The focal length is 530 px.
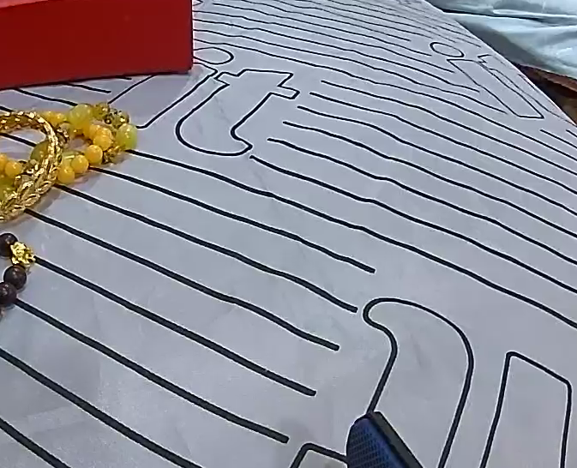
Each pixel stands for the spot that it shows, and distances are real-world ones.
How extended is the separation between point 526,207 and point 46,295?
0.675ft

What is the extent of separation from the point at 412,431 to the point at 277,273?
6.9cm

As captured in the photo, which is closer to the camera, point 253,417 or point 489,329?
point 253,417

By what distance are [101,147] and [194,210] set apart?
5.1cm

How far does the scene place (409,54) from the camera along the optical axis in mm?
347

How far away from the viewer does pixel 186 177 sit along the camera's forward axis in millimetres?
215

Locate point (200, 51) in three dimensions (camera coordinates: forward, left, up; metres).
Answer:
(0.312, 0.049, 0.113)

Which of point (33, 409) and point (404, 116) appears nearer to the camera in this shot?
point (33, 409)

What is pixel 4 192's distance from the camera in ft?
0.59

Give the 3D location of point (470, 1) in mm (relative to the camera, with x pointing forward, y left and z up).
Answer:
(547, -224, 261)

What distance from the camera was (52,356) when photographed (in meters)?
0.14

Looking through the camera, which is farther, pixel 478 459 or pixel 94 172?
pixel 94 172

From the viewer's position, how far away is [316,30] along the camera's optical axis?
0.36m

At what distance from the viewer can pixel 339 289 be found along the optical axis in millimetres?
178

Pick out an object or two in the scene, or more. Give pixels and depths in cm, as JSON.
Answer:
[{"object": "open red box", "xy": [3, 51], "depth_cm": 24.3}]

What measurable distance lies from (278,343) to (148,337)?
3.9 centimetres

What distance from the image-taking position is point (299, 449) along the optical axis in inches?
5.19

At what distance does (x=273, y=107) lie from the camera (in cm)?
26.5
